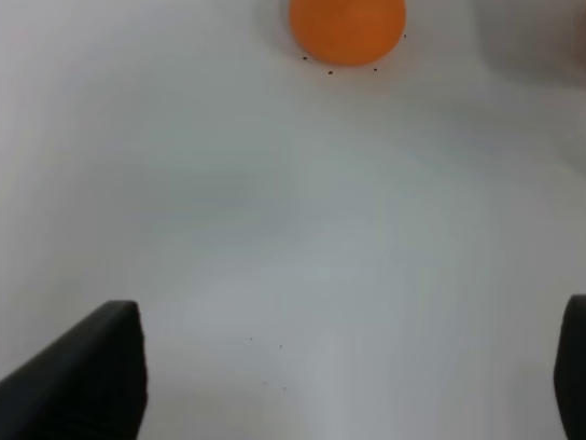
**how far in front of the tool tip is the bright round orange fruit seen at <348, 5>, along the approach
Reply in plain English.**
0.344 m along the approach axis.

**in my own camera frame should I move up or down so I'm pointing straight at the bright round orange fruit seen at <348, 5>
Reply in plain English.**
Up, in the camera frame.

